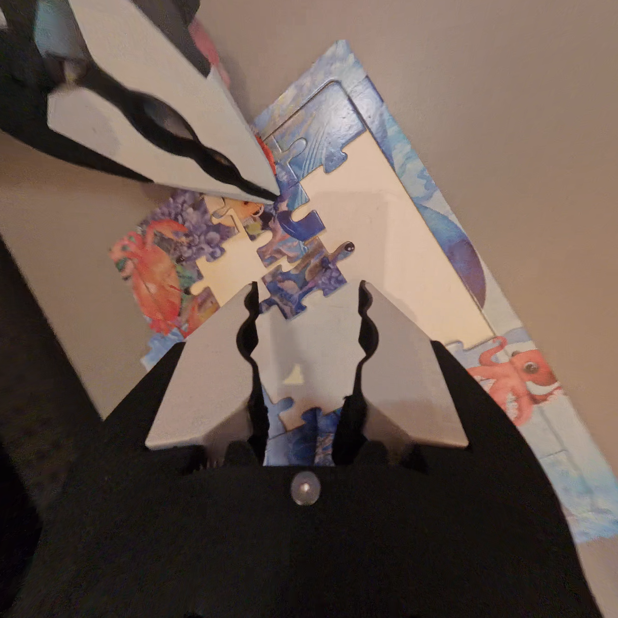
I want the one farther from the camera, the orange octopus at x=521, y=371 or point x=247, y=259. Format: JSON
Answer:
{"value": "point x=247, y=259"}
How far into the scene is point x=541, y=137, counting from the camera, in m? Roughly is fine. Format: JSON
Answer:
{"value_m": 0.13}
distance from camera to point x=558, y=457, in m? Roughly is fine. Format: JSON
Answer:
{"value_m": 0.14}
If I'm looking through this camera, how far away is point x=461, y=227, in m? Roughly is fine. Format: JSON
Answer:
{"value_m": 0.14}
